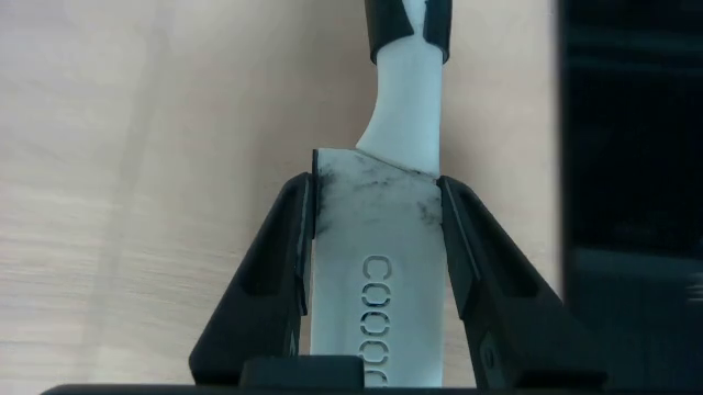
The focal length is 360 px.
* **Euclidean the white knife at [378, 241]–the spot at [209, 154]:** 0.12 metres
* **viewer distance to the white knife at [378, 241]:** 0.12 metres
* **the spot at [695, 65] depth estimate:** 0.20 metres
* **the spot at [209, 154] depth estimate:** 0.19 metres
